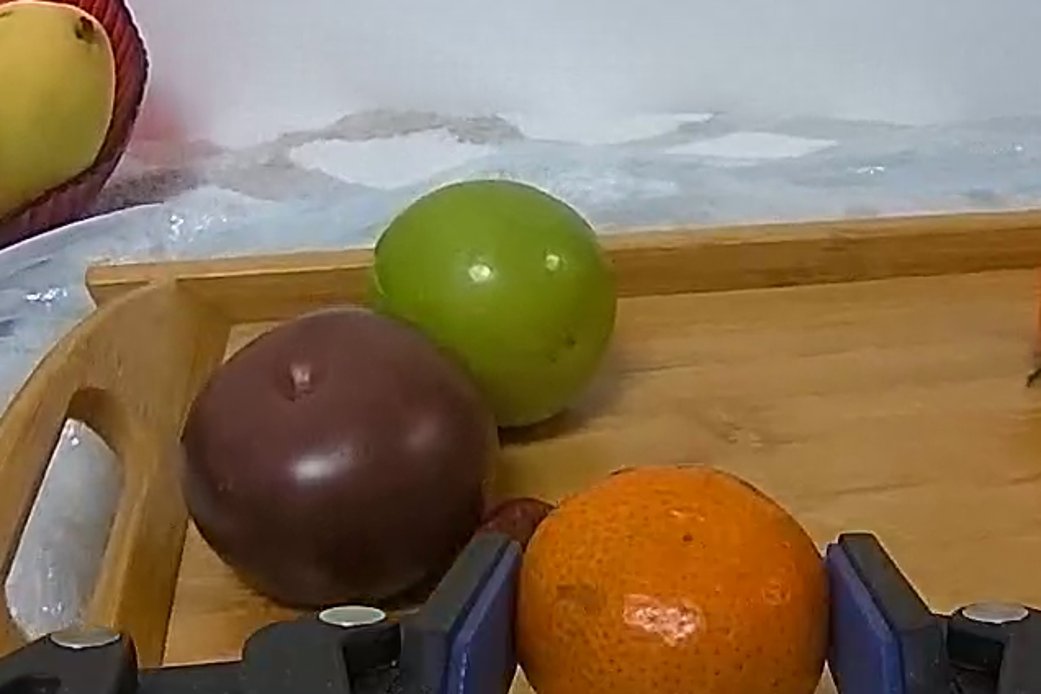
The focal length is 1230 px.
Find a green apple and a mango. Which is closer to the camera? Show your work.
Green apple: at (501, 298), depth ≈ 27.0 cm
Mango: at (27, 107), depth ≈ 39.8 cm
Compare the depths: 27.0 < 39.8
Answer: green apple
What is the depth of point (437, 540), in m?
0.226
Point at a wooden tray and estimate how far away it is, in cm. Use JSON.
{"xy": [820, 378], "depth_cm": 32.2}
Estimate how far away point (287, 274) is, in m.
0.338
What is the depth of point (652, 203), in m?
0.480
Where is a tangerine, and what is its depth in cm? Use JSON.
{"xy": [670, 617], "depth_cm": 13.4}
